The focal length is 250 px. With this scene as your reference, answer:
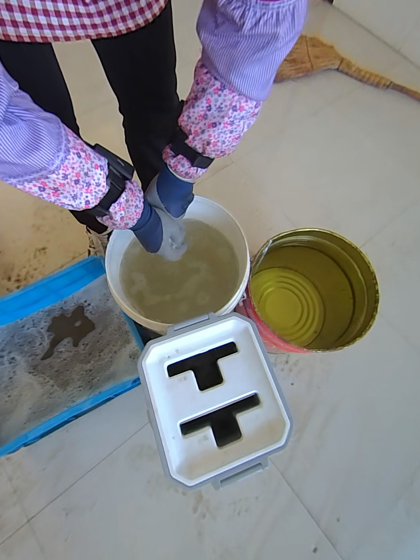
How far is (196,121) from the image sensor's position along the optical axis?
36.3 cm

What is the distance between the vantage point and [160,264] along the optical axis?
0.63 meters

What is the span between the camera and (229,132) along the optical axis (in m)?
0.36

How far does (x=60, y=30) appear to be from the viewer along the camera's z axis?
0.40m

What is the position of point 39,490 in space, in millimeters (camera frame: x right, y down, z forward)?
(-463, 570, 689)

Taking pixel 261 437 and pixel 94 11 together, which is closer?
pixel 261 437

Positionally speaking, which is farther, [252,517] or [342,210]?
[342,210]

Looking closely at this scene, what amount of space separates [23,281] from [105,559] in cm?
83.5

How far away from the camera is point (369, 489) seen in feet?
2.36

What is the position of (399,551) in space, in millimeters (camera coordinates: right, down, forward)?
(493, 704, 659)

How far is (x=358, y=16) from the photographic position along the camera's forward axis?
136.5 cm

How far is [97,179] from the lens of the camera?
34.8 centimetres

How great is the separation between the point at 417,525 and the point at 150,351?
879 mm

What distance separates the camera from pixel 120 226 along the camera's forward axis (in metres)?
0.42

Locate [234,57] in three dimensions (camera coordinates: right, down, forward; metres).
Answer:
(0.028, -0.255, 0.291)

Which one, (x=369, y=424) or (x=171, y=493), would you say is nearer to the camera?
(x=171, y=493)

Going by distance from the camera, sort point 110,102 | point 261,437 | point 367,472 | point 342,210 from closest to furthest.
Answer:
1. point 261,437
2. point 367,472
3. point 342,210
4. point 110,102

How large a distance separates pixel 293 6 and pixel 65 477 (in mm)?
1061

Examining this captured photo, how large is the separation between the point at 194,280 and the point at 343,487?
728mm

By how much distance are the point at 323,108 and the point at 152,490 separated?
1.77 m

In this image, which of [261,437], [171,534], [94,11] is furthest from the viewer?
[171,534]

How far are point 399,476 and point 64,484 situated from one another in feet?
3.10

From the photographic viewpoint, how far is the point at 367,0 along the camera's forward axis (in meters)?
1.31
